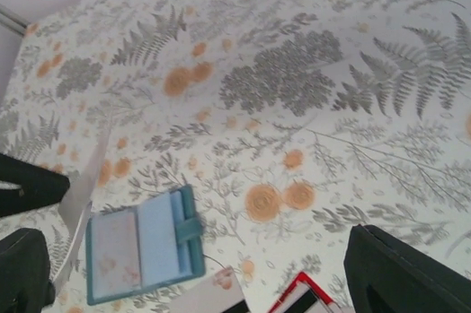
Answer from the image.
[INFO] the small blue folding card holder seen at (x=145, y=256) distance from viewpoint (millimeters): 442
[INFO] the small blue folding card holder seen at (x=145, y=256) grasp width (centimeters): 10
